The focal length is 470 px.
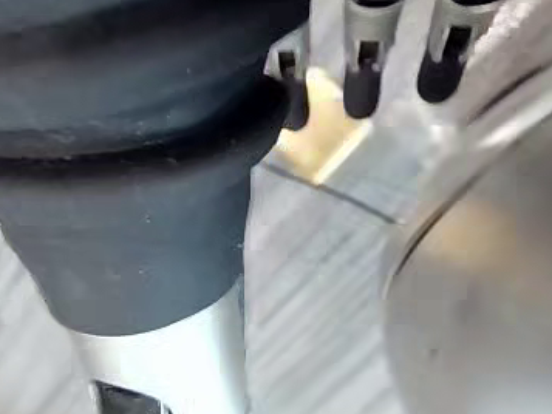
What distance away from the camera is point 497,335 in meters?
0.088

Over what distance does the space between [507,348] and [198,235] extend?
6.1 centimetres

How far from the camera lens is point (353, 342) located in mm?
673

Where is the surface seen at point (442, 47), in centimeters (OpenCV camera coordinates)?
(5.5, -5.3, 14.7)

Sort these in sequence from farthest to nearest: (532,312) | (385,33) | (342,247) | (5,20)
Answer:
(342,247)
(385,33)
(532,312)
(5,20)

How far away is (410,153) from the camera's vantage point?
586 millimetres

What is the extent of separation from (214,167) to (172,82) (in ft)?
0.040

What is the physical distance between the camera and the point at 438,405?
121mm

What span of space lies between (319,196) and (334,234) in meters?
0.056

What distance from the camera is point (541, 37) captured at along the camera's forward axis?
20.20 inches

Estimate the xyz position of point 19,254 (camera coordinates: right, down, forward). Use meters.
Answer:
(-0.034, 0.006, 0.064)

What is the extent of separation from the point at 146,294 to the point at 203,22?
37mm

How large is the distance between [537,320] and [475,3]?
0.286 feet

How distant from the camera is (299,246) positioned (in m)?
0.671

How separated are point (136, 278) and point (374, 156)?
0.563 metres

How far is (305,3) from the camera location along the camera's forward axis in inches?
2.42

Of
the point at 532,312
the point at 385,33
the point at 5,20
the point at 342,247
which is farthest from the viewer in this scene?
the point at 342,247

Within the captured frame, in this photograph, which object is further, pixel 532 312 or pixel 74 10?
pixel 532 312

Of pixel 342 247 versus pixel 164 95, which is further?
pixel 342 247

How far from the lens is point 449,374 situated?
110 mm

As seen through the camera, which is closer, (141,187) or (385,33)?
(141,187)

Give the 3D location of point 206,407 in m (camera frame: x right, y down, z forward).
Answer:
(-0.011, 0.032, 0.078)

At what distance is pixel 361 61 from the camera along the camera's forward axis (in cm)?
16.9
